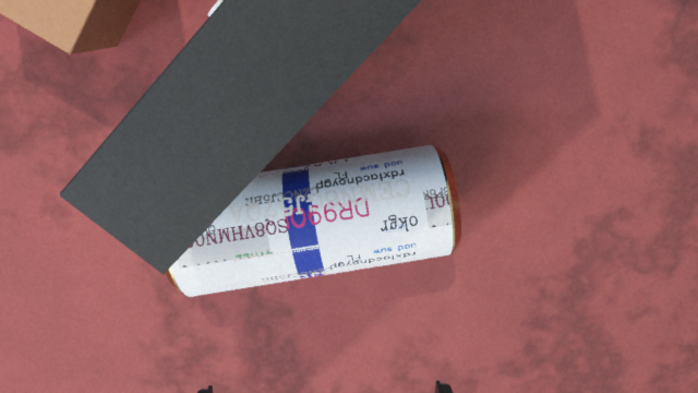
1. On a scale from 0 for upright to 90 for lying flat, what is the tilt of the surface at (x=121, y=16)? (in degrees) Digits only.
0
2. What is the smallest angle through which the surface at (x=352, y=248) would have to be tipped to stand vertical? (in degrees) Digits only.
75
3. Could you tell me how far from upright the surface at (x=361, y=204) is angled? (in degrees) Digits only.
62
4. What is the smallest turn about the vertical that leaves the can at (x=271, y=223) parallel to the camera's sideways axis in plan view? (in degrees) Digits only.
9
